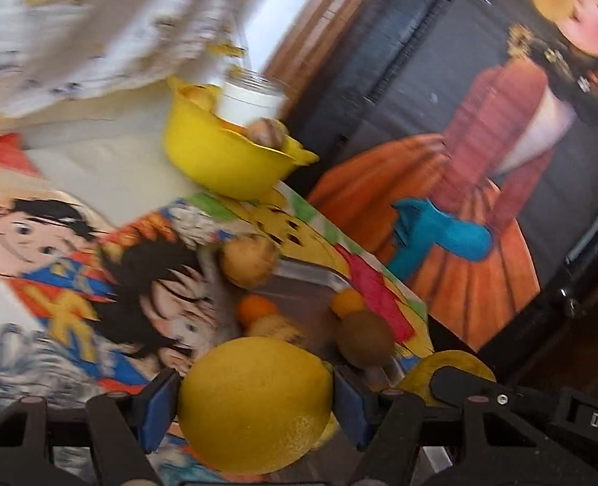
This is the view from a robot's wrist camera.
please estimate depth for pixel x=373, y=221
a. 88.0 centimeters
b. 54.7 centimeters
a
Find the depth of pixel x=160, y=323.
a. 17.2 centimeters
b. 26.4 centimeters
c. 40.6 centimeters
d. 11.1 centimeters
b
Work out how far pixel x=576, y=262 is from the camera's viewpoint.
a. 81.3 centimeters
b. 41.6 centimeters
a
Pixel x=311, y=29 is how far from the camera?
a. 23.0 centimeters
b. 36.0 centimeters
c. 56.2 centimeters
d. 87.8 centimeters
c
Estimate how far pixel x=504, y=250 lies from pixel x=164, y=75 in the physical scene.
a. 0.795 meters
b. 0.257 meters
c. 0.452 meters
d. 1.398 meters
a
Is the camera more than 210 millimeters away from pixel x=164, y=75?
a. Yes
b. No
a
